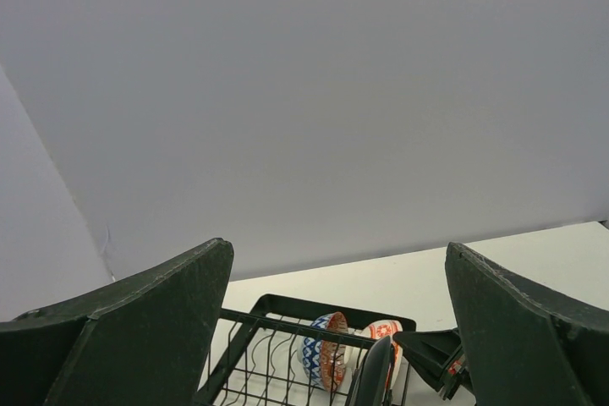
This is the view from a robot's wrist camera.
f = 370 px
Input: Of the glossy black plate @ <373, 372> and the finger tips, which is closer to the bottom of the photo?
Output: The glossy black plate @ <373, 372> is nearer the bottom of the photo than the finger tips.
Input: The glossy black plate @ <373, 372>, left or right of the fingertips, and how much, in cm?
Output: That's 2.2cm to the right.
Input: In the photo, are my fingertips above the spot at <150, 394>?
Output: Yes.
